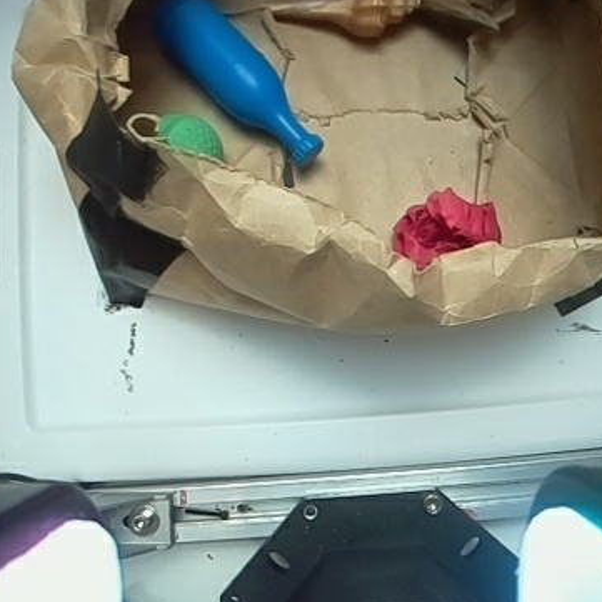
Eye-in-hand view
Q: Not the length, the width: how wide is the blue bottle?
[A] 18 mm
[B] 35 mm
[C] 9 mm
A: B
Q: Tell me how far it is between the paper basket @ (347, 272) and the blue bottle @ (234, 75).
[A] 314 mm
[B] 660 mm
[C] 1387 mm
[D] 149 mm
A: D
